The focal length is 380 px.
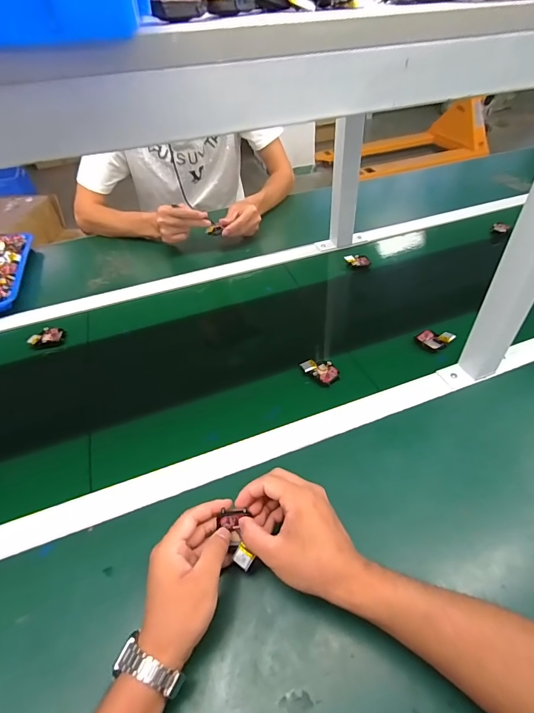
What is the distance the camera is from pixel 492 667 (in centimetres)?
27.5

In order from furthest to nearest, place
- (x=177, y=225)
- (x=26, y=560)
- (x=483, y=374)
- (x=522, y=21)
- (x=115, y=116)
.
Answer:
(x=177, y=225), (x=483, y=374), (x=26, y=560), (x=522, y=21), (x=115, y=116)

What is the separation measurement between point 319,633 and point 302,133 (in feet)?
8.56

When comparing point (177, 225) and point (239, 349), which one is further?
point (239, 349)

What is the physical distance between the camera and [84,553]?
0.42 meters

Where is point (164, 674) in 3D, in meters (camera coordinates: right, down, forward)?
(-0.080, 0.249, 0.298)

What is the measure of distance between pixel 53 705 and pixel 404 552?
1.169 ft

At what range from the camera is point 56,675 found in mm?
352

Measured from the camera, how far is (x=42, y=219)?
2.02 metres

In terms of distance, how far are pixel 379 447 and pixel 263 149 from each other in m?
0.85

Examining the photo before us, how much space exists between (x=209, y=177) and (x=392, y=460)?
868 mm

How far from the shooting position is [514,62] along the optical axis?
0.29 m

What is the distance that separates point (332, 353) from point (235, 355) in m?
0.36

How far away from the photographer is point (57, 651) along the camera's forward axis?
0.36 m

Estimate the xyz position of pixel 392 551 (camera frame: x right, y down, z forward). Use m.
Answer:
(0.139, 0.215, 0.408)

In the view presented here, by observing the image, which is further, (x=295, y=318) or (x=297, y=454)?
(x=295, y=318)

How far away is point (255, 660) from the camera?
0.34 metres

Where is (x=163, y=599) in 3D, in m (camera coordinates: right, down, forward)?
(-0.086, 0.204, 0.319)

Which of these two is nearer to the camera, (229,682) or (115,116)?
(115,116)

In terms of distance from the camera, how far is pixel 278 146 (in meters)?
0.99

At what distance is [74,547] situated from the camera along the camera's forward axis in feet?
1.39

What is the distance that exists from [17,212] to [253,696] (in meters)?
2.35

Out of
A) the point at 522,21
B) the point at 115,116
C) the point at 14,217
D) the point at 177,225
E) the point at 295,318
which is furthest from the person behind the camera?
the point at 14,217
